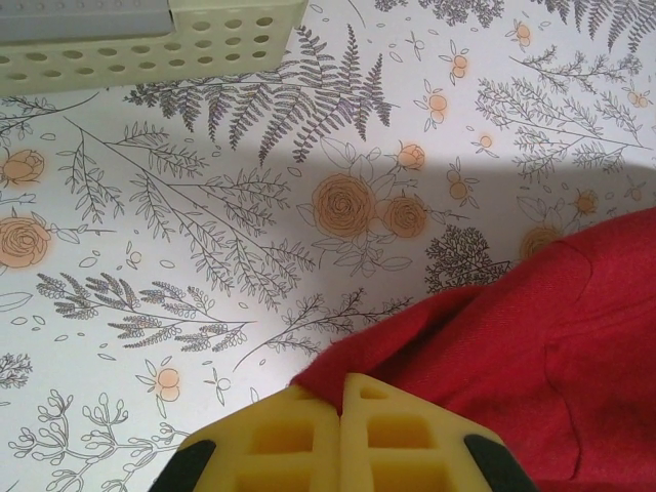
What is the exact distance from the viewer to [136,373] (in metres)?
0.210

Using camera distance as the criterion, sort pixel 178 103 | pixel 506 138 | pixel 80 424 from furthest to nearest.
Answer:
pixel 506 138 → pixel 178 103 → pixel 80 424

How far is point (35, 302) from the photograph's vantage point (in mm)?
203

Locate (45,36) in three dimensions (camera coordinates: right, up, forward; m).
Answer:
(-0.109, 0.080, 0.151)

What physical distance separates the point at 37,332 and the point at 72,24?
148mm

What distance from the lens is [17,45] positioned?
0.547ft

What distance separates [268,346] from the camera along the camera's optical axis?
0.227 metres

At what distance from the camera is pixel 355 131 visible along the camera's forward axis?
0.830 feet

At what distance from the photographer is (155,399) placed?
211mm

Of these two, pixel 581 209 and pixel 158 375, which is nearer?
pixel 158 375

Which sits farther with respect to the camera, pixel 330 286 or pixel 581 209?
pixel 581 209

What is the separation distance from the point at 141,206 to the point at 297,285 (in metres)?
0.097

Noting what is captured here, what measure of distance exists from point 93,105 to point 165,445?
189mm

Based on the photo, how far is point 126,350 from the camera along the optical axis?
21.0 cm

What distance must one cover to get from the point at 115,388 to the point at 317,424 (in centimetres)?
18.2

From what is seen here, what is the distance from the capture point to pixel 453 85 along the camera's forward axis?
10.75 inches

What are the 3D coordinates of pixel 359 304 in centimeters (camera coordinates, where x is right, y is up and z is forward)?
(1.7, -3.5, 24.2)

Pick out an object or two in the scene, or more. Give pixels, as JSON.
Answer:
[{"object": "inside-out t-shirt", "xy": [533, 338]}]
